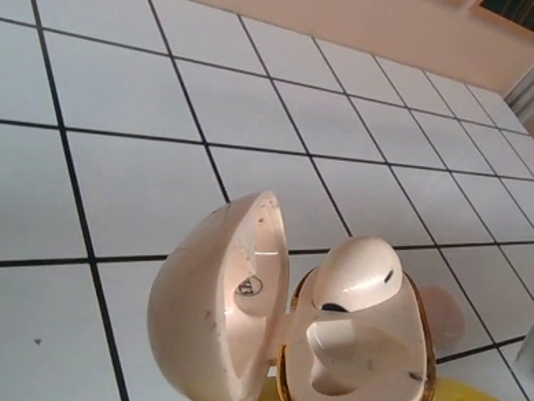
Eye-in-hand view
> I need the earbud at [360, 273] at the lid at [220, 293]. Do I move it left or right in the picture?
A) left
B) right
A)
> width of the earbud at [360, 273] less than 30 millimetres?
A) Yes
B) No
A)
